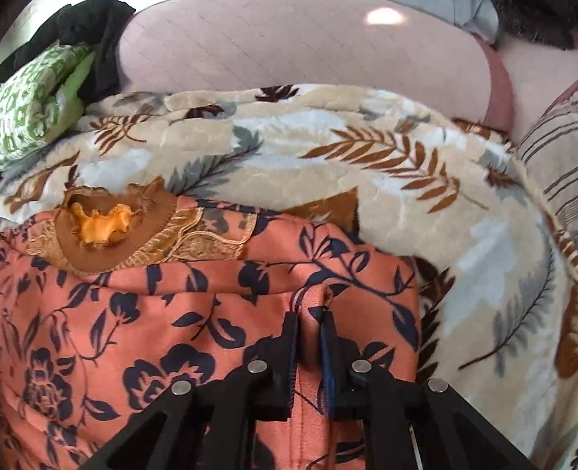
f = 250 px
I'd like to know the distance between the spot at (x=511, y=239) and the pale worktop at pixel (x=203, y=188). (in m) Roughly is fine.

Pale worktop not visible.

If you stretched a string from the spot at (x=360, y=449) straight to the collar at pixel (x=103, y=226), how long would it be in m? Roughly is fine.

0.26

